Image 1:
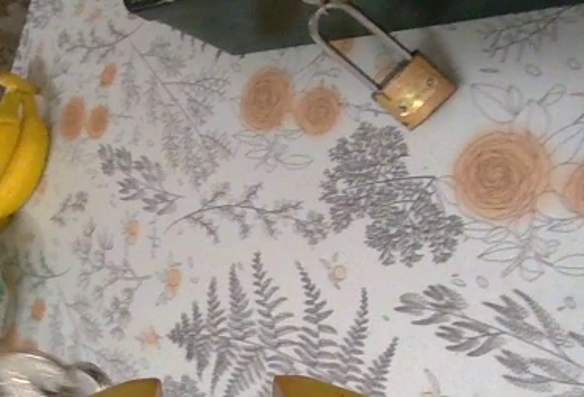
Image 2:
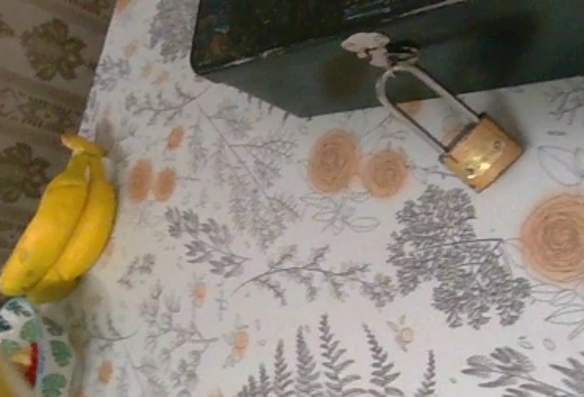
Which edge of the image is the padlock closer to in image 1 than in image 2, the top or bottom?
top
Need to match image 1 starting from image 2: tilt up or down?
down
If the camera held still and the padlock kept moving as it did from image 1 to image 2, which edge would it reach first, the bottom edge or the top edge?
the bottom edge
